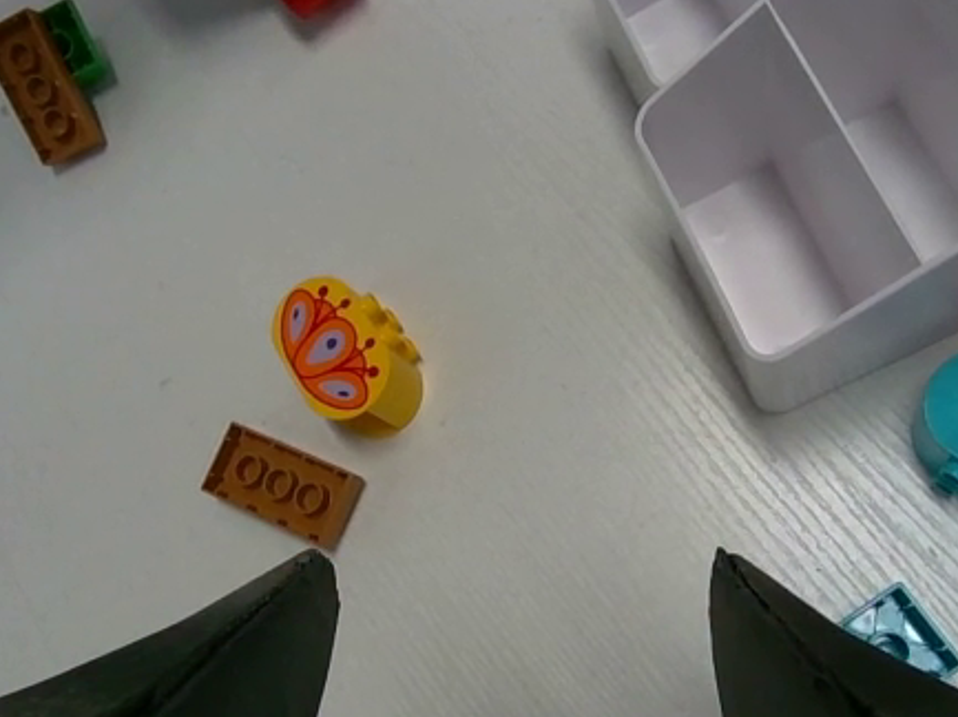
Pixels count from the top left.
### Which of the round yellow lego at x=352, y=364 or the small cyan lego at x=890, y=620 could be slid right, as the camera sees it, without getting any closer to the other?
the small cyan lego

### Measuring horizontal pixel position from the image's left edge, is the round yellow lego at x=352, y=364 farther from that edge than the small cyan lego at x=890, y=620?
no

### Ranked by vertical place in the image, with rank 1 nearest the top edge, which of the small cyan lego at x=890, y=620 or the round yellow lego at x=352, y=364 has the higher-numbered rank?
the small cyan lego

